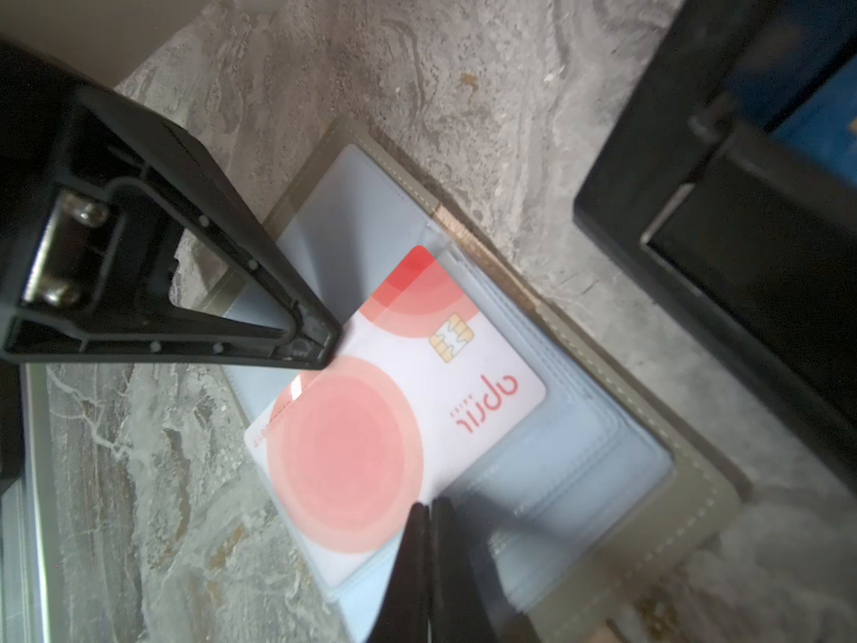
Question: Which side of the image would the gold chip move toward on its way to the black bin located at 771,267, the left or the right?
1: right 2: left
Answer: 1

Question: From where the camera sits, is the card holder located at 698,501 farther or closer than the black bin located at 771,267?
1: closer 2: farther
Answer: 2

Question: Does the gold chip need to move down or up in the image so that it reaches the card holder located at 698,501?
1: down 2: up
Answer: 1

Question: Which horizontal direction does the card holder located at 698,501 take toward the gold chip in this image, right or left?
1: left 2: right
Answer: 1

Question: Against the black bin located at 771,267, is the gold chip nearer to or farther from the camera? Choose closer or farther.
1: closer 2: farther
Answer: 2

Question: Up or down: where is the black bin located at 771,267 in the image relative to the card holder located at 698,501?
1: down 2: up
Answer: 2

